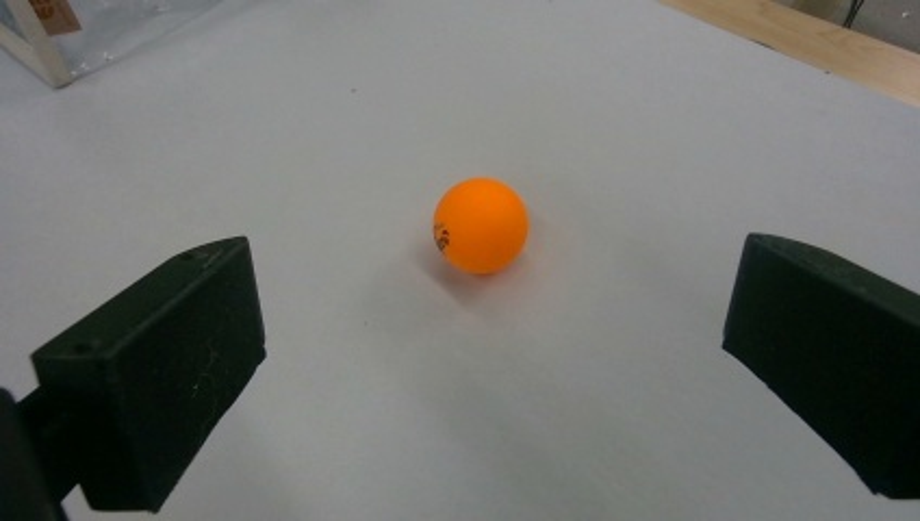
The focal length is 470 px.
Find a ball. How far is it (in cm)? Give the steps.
Location: (482, 224)
Edge pixels: (432, 226), (528, 226)
Size in the image = 528 - 432 = 96 px
True size ≈ 3.9 cm
Depth = focal length × true size / size in the image = 470 × 3.9 / 96 = 19.1 cm
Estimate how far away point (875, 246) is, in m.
0.218
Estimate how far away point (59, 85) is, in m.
0.287
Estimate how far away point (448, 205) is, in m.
0.193
